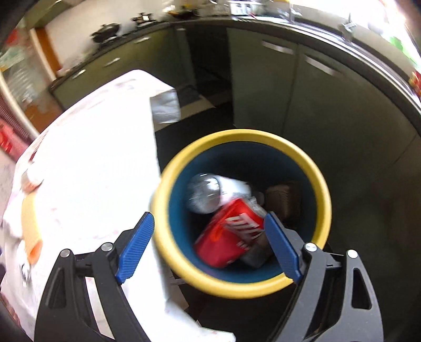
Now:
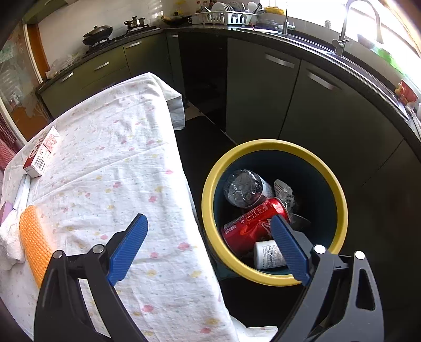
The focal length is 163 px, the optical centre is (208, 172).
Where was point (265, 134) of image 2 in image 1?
[269, 126]
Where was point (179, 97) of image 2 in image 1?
[169, 91]
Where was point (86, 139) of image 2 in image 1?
[76, 135]
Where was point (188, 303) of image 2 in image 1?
hidden
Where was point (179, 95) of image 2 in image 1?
[171, 89]
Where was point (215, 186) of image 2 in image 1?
[170, 179]
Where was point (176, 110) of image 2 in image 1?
[168, 103]
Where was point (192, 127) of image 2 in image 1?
[201, 120]
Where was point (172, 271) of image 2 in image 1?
hidden
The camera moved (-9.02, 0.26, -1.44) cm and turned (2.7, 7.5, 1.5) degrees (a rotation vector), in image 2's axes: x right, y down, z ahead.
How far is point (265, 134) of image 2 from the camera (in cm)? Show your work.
In image 1: (269, 126)
Lens distortion: too large to triangulate
Depth ≈ 73.9 cm
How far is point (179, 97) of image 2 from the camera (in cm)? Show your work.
In image 1: (169, 91)
Lens distortion: too large to triangulate
Depth ≈ 43.4 cm
